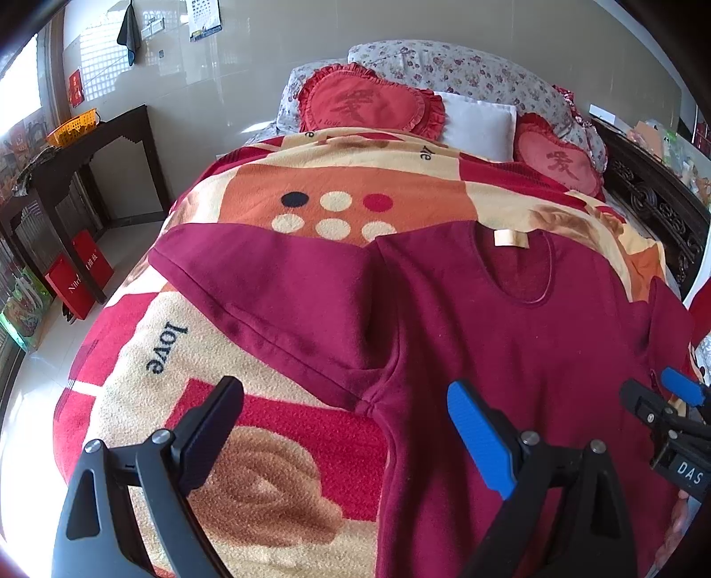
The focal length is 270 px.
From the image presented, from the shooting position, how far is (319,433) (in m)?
0.183

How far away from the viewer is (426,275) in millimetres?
262

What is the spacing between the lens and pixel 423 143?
428 mm

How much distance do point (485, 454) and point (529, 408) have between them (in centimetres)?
14.7

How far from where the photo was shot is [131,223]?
1496mm

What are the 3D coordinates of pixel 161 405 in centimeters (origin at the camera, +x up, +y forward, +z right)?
(-8.3, 17.5, -14.8)

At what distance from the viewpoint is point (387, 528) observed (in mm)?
122

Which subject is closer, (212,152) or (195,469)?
(195,469)

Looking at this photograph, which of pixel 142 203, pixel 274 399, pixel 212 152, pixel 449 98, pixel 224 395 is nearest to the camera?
pixel 224 395

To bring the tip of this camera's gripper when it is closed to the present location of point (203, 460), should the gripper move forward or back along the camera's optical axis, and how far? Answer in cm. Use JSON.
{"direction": "back", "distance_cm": 6.0}

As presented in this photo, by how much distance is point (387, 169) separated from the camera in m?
0.352

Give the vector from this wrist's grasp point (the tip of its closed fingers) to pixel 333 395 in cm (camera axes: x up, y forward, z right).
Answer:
(-2.7, 4.6, -0.7)

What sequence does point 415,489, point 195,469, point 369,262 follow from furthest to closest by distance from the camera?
1. point 369,262
2. point 415,489
3. point 195,469

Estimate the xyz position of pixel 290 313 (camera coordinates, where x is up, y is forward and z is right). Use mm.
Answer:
(-8, 233, -46)

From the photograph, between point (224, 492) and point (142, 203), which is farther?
point (142, 203)

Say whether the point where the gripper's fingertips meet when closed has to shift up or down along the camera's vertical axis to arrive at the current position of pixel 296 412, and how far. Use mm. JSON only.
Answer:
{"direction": "down", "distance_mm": 48}

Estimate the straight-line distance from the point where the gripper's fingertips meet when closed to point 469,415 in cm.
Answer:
6.4

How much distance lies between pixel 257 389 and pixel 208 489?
92mm

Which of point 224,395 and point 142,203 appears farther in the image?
point 142,203

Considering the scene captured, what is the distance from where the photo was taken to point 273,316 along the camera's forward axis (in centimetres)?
23.1

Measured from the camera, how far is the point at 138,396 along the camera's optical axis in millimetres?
173

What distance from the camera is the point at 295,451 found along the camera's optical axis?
170 millimetres

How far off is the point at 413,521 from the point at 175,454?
0.147m

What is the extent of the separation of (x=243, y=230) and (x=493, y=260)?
0.291 m

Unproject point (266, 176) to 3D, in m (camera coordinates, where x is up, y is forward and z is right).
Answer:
(0.188, 0.361, -0.114)

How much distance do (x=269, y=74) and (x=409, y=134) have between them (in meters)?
0.911

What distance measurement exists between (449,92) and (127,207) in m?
2.123
